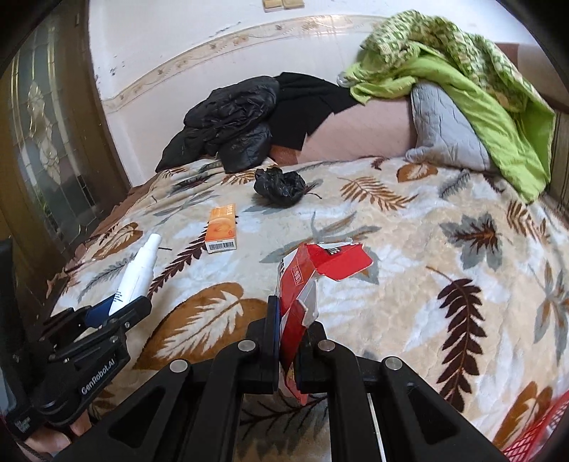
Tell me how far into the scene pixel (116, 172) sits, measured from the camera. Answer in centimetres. 90.0 centimetres
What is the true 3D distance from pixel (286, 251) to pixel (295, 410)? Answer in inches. 8.0 inches
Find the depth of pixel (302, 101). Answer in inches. 23.2 inches
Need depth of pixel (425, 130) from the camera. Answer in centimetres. 44.1 centimetres
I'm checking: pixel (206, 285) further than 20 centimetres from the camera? yes
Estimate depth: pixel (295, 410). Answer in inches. 5.2 inches
